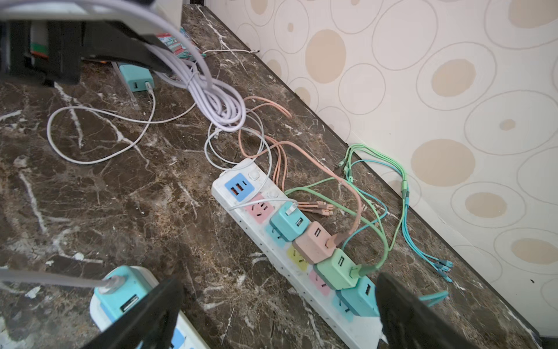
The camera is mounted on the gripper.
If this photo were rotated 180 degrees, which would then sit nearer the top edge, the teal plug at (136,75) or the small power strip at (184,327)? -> the small power strip
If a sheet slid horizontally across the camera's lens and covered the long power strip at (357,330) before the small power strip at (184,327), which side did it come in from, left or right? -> right
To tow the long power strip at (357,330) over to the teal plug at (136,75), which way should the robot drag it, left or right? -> left
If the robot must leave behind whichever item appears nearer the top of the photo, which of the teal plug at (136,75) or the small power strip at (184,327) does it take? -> the small power strip
